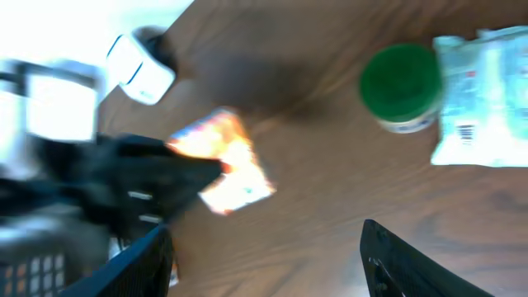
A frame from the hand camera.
Query: Is the fingertip distance to the white packet at (478, 91) shorter than 5.6 inches? Yes or no?
Result: no
